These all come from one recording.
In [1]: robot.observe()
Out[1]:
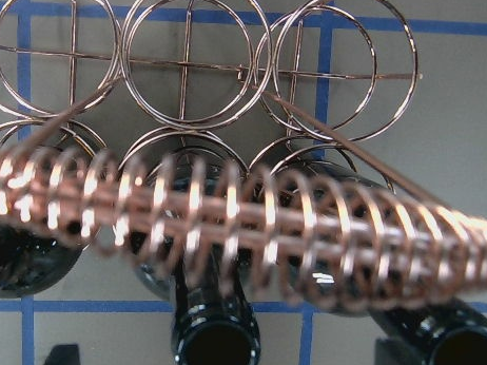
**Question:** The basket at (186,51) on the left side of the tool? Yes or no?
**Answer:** Yes

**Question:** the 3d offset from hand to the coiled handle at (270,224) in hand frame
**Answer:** To bring the fingertips to the coiled handle at (270,224), the gripper must move 0.6 in right, 1.7 in up and 0.1 in forward.

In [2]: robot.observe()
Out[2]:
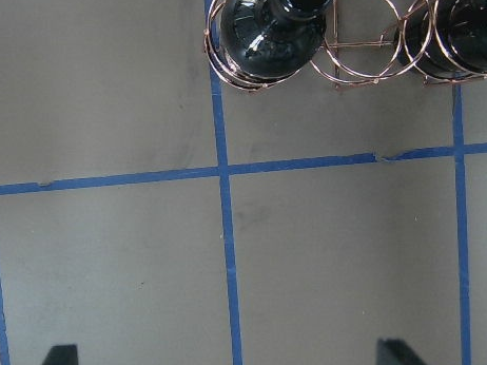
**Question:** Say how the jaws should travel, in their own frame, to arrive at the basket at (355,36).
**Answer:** In the end effector's own frame, reaching the basket at (355,36) takes a move of 6.0 in right, 6.4 in up and 13.2 in forward.

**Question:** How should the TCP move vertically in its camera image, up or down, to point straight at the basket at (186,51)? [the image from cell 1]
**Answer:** To point straight at the basket at (186,51), the robot's hand shifts in its camera picture up.

